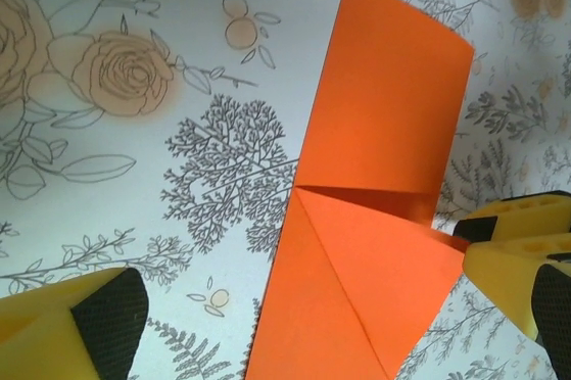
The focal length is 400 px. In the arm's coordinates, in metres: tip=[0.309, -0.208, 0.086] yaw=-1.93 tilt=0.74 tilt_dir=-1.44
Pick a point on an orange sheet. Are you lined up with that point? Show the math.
Orange sheet: at (364, 275)
Where the gripper would land if it went straight down: (216, 213)
Error right in the image ≈ 0.070 m
Error up in the image ≈ -0.044 m
Image right, in the arm's axes = (cos(yaw), sin(yaw)) = (cos(-1.93), sin(-1.93)) = (-0.352, -0.936)
Image up, in the arm's axes = (-sin(yaw), cos(yaw)) = (0.936, -0.352)
Move = error right * image right + error up * image up = 0.070 * (-0.352, -0.936) + (-0.044) * (0.936, -0.352) = (-0.066, -0.050) m
Target = tip + move = (0.309, -0.208) + (-0.066, -0.050) = (0.243, -0.258) m
Length of the move = sqrt((-0.066)^2 + (-0.050)^2) = 0.083 m
Lined up (within 0.02 m)? 0.083 >= 0.02, so no
